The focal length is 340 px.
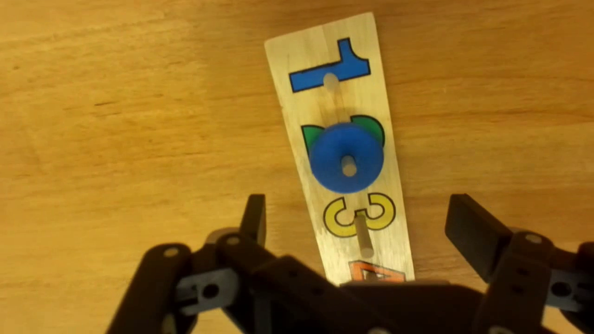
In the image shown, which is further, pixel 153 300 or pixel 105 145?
pixel 105 145

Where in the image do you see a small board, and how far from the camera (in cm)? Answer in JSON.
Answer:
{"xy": [297, 51], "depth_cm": 17.1}

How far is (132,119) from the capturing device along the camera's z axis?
0.19 metres

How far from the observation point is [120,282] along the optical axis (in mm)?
236

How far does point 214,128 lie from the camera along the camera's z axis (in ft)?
0.63

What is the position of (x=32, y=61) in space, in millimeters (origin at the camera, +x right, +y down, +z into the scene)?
(-142, -57, 183)

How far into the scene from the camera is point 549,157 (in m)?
0.19

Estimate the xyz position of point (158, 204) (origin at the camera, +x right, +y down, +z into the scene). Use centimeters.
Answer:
(-8.7, 2.2, 21.2)

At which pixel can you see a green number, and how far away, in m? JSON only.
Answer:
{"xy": [373, 125], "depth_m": 0.183}

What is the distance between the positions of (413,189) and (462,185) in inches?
1.09

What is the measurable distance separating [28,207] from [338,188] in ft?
0.65

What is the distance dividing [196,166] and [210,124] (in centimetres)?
2.8

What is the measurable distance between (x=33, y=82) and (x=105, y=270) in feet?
0.41

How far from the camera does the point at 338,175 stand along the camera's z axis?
18.3cm

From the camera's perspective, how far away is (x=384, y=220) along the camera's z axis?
8.01 inches

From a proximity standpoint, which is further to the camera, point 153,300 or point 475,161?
point 475,161

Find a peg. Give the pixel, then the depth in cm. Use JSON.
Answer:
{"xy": [349, 166], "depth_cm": 17.4}

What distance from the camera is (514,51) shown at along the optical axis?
171 millimetres

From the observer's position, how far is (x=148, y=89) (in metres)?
0.19

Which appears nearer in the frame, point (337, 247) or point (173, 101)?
point (173, 101)
